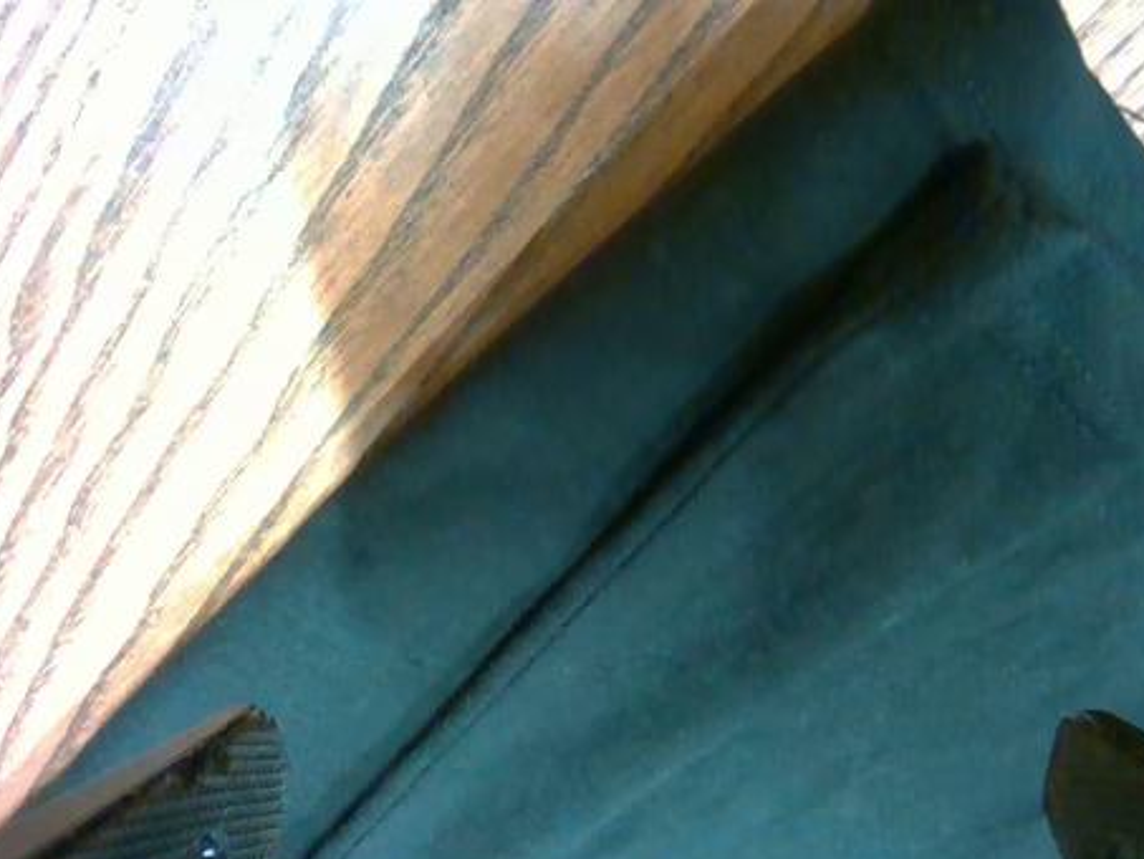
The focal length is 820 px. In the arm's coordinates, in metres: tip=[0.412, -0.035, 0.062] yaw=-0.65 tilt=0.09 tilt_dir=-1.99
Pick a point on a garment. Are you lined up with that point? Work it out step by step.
Garment: at (900, 478)
Where the gripper would land: (658, 457)
Error right in the image ≈ 0.046 m
Error up in the image ≈ -0.004 m
Image right, in the arm's axes = (cos(yaw), sin(yaw)) = (cos(-0.65), sin(-0.65)) = (0.796, -0.605)
Image up, in the arm's axes = (-sin(yaw), cos(yaw)) = (0.605, 0.796)
Move = error right × image right + error up × image up = 0.046 × (0.796, -0.605) + (-0.004) × (0.605, 0.796) = (0.034, -0.031) m
Goal = tip + move = (0.412, -0.035) + (0.034, -0.031) = (0.446, -0.066) m
Length of the move = √(0.034² + (-0.031)²) = 0.046 m
Lined up (within 0.02 m)? 0.046 ≥ 0.02, so no
